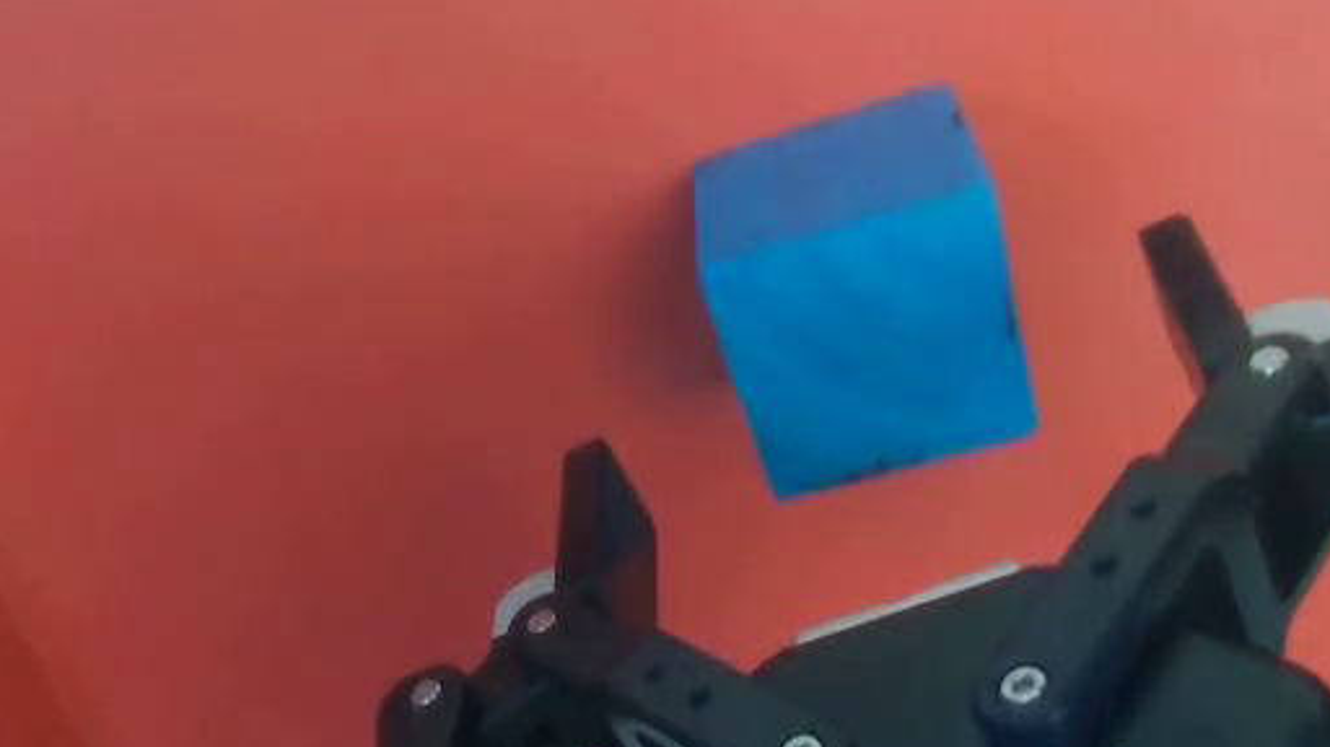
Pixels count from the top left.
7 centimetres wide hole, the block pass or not yes
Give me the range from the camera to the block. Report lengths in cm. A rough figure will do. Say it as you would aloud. twenty-five centimetres
